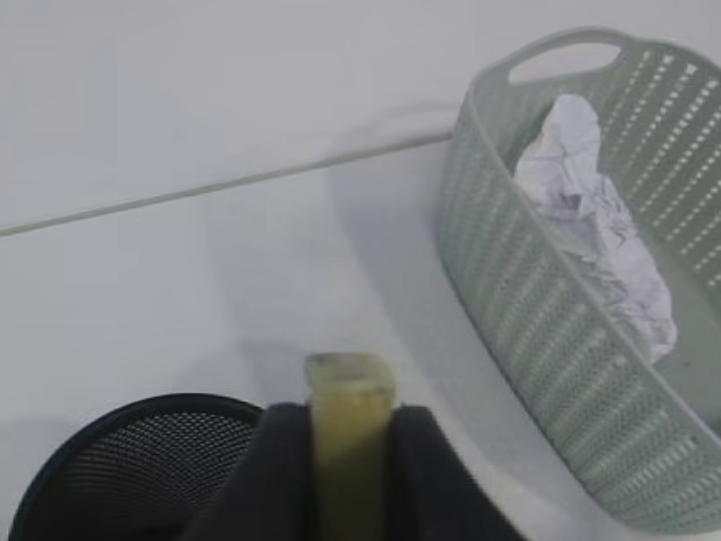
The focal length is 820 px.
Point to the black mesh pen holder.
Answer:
(121, 494)

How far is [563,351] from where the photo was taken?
1.042 feet

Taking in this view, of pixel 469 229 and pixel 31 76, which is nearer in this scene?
pixel 469 229

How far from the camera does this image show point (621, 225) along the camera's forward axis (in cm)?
39.2

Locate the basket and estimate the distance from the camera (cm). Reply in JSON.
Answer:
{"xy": [585, 378], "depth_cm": 31.2}

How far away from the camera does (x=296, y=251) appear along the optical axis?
0.392 m

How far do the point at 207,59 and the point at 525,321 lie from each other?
0.240 metres

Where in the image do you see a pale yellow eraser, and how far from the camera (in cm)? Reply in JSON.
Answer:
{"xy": [348, 513], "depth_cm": 11.1}

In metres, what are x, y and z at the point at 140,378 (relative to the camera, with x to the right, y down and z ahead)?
(-0.090, 0.044, 0.335)

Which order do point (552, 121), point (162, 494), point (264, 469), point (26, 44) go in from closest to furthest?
point (264, 469), point (162, 494), point (552, 121), point (26, 44)

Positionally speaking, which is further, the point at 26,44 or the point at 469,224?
the point at 26,44

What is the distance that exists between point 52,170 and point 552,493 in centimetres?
26.7

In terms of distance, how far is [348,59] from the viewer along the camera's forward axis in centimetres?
48.6

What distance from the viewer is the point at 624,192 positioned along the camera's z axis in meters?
0.453

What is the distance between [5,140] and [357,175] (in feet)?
0.569

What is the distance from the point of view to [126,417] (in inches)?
9.08

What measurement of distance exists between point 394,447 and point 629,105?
0.364 meters

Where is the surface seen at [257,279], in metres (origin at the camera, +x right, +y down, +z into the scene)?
(-0.047, 0.004, 0.378)

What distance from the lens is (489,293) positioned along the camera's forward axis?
0.358 meters

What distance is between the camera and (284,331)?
364 mm
